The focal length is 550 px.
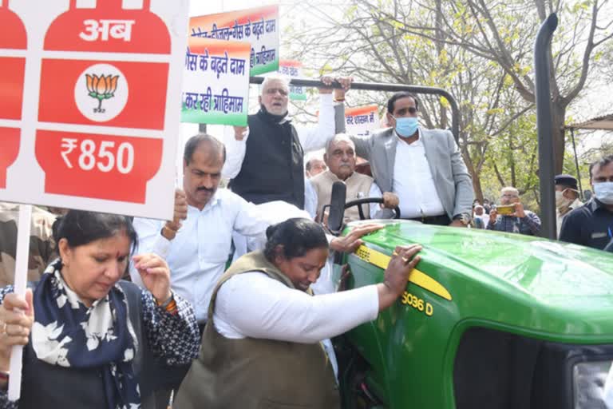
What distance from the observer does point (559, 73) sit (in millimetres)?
12438

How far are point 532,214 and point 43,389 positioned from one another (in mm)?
5388

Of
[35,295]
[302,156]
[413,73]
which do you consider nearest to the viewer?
[35,295]

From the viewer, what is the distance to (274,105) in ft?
12.3

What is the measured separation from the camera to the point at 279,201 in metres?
3.37

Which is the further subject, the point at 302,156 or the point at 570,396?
the point at 302,156

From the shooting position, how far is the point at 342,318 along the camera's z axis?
2035 millimetres

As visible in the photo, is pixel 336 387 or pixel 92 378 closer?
pixel 92 378

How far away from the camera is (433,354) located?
171 cm

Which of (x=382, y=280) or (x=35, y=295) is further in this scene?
(x=382, y=280)

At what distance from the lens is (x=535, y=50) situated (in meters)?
2.68

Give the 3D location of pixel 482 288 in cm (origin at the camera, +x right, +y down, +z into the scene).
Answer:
(49, 24, 153)

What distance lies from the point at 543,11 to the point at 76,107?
7.92m

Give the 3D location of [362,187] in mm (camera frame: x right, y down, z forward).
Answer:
(380, -116, 3709)

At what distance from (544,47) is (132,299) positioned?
2.18 m

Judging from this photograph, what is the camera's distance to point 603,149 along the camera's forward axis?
20375mm

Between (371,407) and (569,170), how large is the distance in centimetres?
2412

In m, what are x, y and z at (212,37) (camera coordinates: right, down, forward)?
(-0.91, -1.63, 5.36)

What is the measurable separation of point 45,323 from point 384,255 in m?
1.27

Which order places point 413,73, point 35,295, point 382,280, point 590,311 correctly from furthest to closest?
point 413,73
point 382,280
point 35,295
point 590,311

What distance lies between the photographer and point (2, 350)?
1508mm

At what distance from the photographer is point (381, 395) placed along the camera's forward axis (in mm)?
2182

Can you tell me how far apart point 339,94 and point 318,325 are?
250 cm
